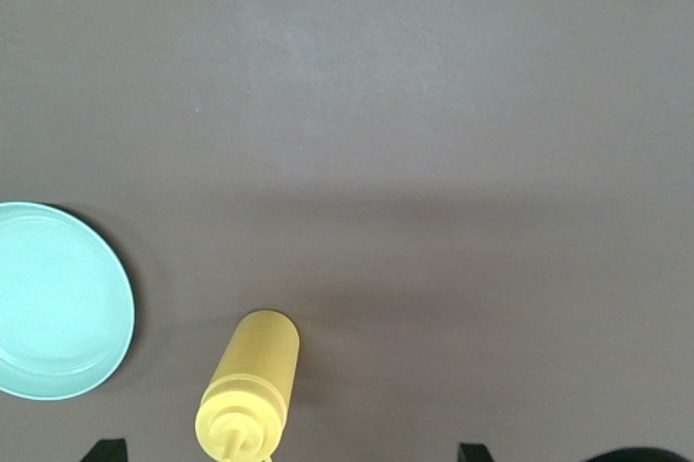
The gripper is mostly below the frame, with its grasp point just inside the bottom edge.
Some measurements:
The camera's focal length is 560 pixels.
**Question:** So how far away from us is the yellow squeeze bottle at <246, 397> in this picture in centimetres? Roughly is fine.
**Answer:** Looks like 39 centimeters.

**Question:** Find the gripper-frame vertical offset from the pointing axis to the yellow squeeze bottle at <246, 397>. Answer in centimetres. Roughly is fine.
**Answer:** You'd move 7 centimeters down.

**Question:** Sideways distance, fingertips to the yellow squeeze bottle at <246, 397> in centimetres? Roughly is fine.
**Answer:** Estimate: 5 centimeters left.

